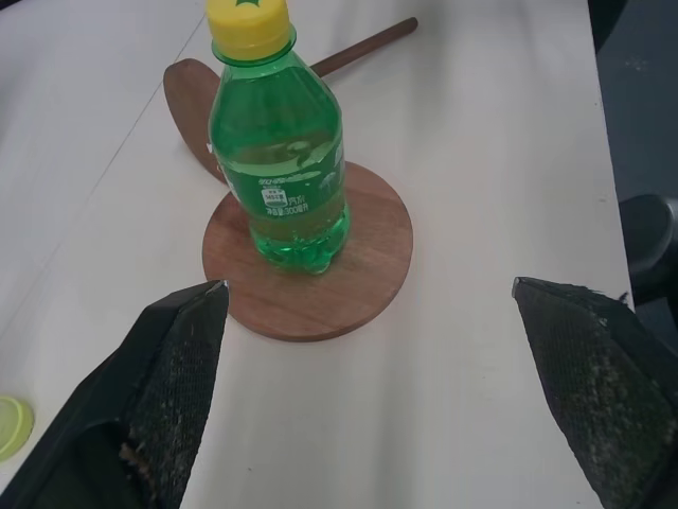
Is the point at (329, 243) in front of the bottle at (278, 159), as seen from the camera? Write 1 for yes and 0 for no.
0
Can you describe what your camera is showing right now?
A green plastic bottle with a yellow cap stands on a round wooden board on a white table, with a wooden utensil behind it and my two dark gripper fingers in the foreground.
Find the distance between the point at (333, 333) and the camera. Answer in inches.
Along the camera's viewing axis, the point at (333, 333) is 9.9 inches out.
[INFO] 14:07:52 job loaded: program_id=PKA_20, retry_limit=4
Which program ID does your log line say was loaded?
The loaded program ID is PKA_20.
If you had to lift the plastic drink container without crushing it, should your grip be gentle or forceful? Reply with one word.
Gentle
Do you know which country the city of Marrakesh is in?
Morocco
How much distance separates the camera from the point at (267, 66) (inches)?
From the viewpoint of this photo, the point at (267, 66) is 6.2 inches away.
